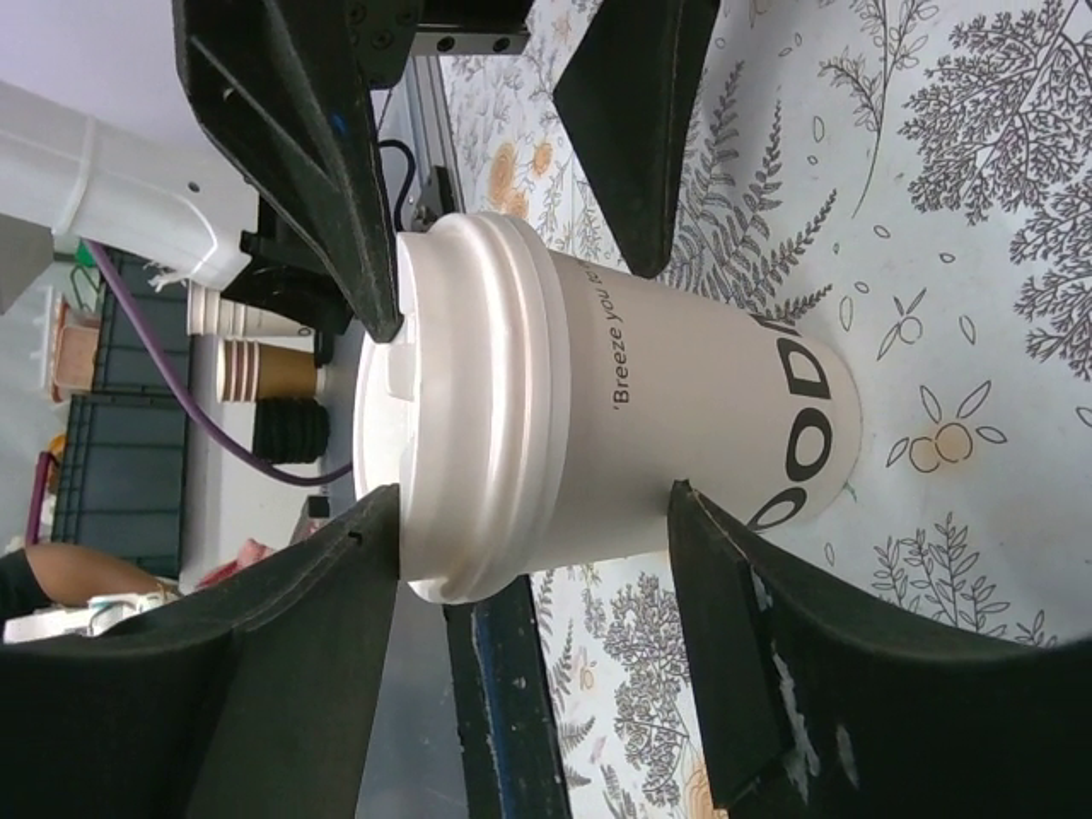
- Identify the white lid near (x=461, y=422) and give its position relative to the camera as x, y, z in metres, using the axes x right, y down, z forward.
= (-0.016, 0.001, 0.123)
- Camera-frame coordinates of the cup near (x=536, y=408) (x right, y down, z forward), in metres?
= (-0.002, -0.002, 0.123)
